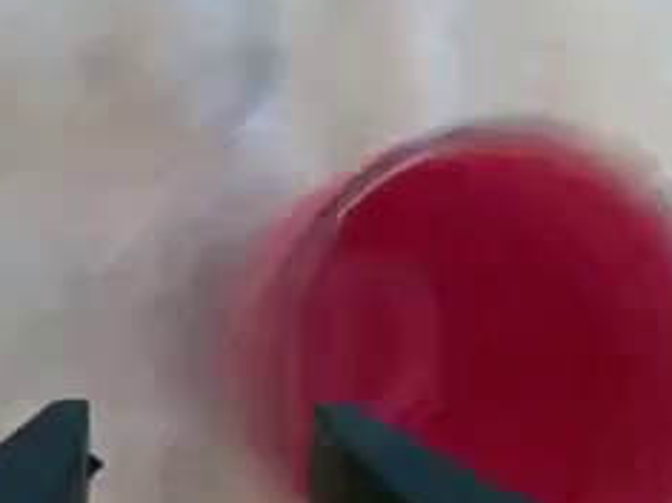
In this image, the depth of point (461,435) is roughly 272 mm.
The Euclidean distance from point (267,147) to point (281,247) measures 28 mm.
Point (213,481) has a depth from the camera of 254 mm.
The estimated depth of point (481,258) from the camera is 274 mm.
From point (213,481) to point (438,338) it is 74 mm.
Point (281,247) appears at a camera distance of 263 mm.
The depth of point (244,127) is 262 mm.
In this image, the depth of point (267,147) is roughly 263 mm.
